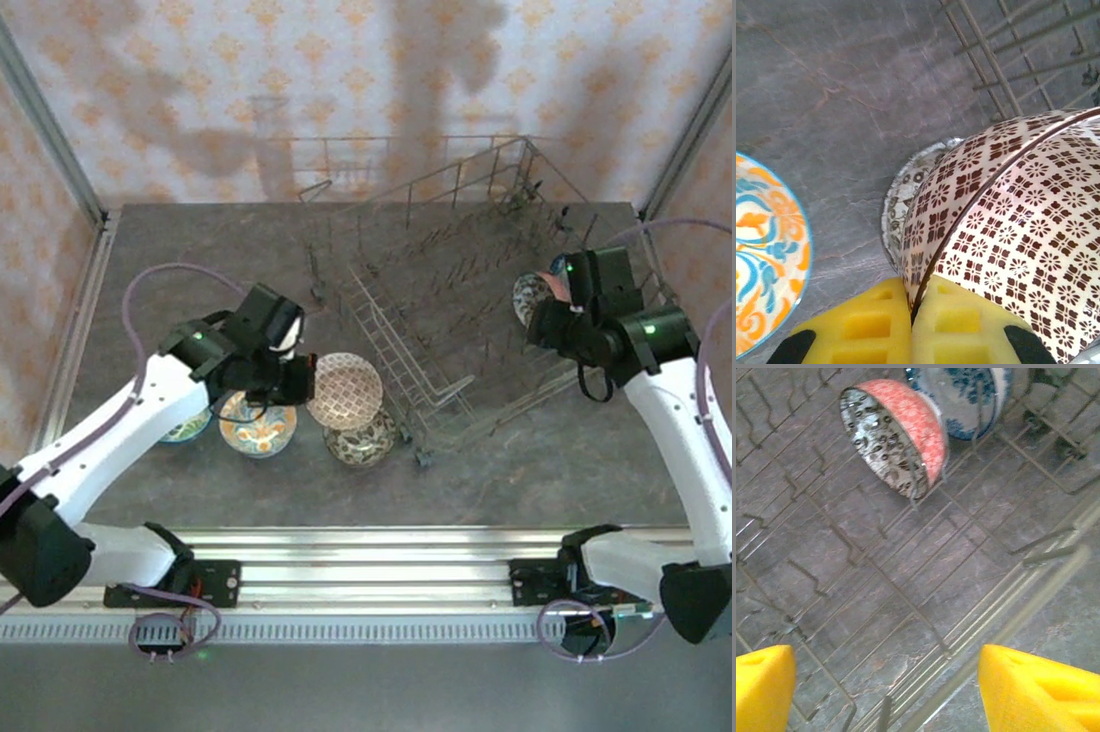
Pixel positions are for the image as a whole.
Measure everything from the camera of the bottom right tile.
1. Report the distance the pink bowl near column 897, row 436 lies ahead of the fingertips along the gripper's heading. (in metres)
about 0.268 metres
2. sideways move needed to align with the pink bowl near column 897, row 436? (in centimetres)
right by 1.3 centimetres
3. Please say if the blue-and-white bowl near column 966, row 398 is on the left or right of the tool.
right
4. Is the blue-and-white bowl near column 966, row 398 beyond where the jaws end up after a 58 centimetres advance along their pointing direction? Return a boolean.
false
